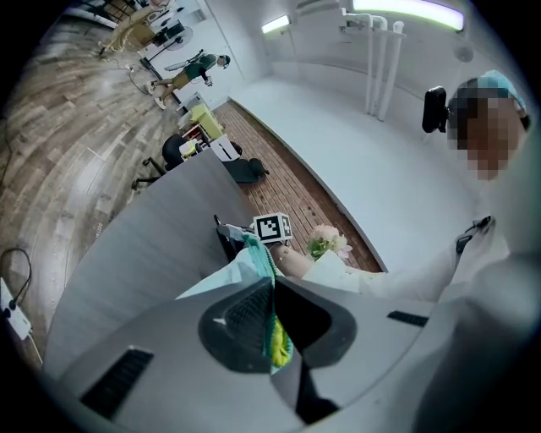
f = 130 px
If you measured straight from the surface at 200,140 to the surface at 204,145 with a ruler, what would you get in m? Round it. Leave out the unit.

0.23

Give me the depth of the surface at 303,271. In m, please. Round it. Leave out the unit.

0.28

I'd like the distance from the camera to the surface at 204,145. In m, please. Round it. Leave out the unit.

1.18

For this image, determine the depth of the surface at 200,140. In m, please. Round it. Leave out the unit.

0.98

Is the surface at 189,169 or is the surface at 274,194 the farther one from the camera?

surface at 274,194

